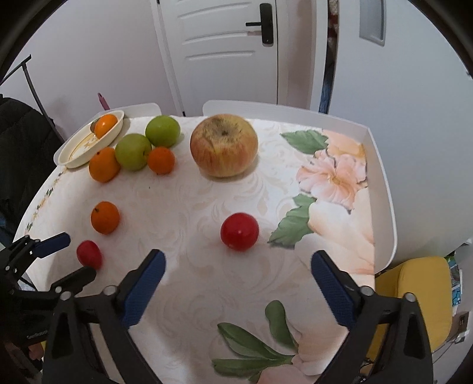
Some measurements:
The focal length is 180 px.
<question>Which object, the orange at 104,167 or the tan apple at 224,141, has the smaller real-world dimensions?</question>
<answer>The orange.</answer>
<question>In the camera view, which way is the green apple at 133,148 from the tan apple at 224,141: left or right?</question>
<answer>Left.</answer>
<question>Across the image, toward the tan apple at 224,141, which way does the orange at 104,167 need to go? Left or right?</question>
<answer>Right.</answer>
